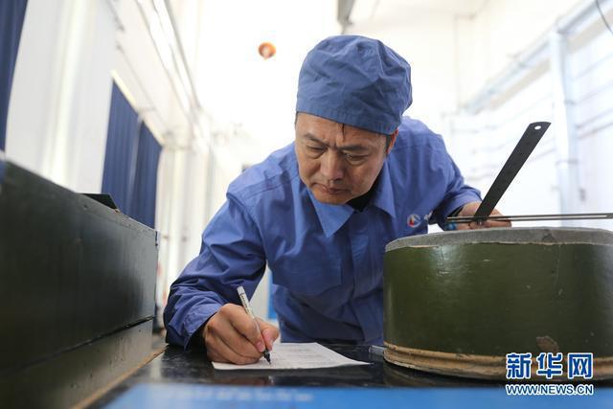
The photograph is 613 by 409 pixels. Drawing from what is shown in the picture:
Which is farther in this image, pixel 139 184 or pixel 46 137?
pixel 139 184

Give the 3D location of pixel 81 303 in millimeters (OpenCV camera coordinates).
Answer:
(-286, 126, 563)

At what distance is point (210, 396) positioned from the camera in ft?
1.73

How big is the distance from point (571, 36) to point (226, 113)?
3.00 m

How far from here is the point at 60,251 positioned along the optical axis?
0.50 metres

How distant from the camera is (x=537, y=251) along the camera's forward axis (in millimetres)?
606

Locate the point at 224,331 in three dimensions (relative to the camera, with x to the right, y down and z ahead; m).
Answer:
(-0.15, 0.23, 0.80)

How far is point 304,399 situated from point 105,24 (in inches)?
104

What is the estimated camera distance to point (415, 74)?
4062 mm

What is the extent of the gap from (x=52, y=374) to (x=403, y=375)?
468 mm

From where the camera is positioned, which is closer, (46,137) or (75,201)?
(75,201)

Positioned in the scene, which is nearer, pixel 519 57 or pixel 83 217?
pixel 83 217

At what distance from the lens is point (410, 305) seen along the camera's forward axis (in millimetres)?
689

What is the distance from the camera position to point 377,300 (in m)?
1.27

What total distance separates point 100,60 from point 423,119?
273cm

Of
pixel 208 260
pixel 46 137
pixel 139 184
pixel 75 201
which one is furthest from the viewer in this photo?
pixel 139 184

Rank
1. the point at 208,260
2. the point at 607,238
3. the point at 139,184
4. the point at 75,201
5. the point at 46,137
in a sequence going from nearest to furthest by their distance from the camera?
1. the point at 75,201
2. the point at 607,238
3. the point at 208,260
4. the point at 46,137
5. the point at 139,184

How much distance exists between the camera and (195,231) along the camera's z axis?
464 centimetres

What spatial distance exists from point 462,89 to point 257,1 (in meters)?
2.00

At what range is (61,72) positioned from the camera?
2.21m

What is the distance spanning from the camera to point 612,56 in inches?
97.9

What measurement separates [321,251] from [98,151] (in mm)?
1914

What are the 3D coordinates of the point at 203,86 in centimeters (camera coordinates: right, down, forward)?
(-98, -112, 420)
